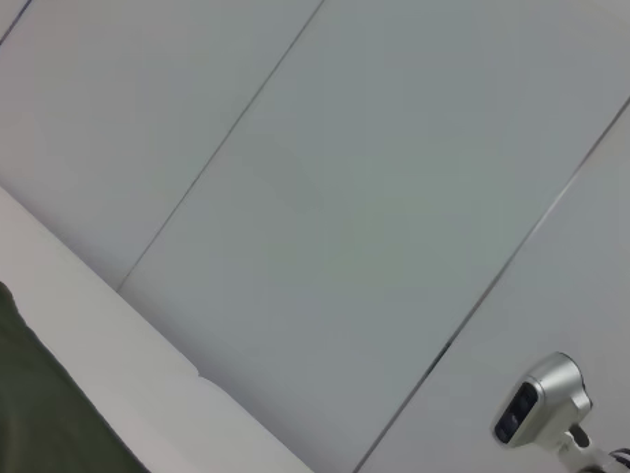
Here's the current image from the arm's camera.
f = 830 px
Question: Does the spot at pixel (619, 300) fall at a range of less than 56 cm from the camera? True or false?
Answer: false

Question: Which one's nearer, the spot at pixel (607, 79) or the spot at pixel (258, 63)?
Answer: the spot at pixel (607, 79)

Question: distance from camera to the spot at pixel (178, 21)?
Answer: 110.8 cm

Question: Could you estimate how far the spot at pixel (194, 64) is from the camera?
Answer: 108.9 cm

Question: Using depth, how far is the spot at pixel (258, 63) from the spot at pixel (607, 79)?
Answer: 41.5 cm

